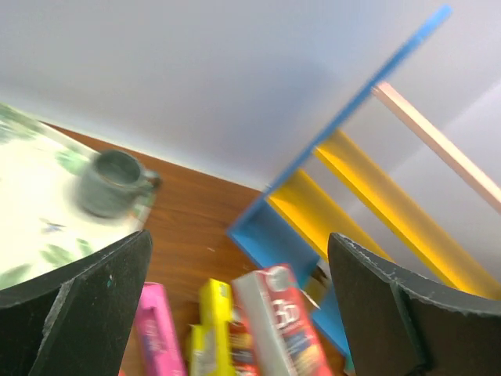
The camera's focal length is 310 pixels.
In image terms, the vertical direction the grey mug must move to reach the pink carton at (153, 323) is down.
The correct sideways move for the gripper to avoid the pink carton at (153, 323) is to the right.
In the image, the sideways direction toward the grey mug for the gripper is left.
